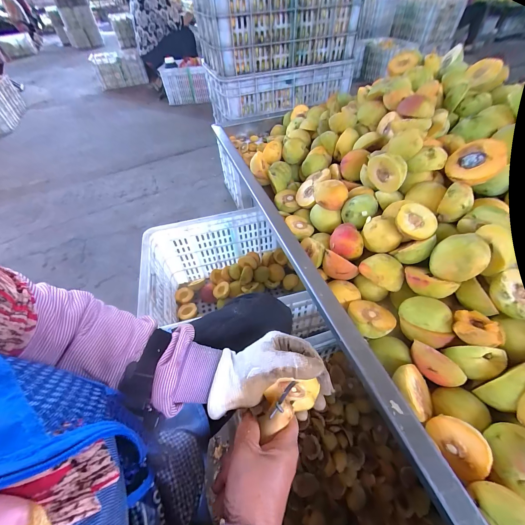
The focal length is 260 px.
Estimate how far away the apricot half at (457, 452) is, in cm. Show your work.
Endpoints: (441, 414), (485, 479)
Real span ≈ 8.1 cm
Span in pixels = √((485 - 441)² + (479 - 414)²) = 78 px
Distance = focal length × real span / span in pixels = 260 × 8.1 / 78 = 27.0 cm
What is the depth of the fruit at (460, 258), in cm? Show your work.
Endpoints: (429, 259), (491, 258)
Real span ≈ 8.2 cm
Span in pixels = √((491 - 429)² + (259 - 258)²) = 62 px
Distance = focal length × real span / span in pixels = 260 × 8.2 / 62 = 34.4 cm
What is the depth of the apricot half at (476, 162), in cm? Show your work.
Endpoints: (447, 176), (506, 147)
Real span ≈ 10.1 cm
Span in pixels = √((506 - 447)² + (176 - 147)²) = 66 px
Distance = focal length × real span / span in pixels = 260 × 10.1 / 66 = 39.8 cm
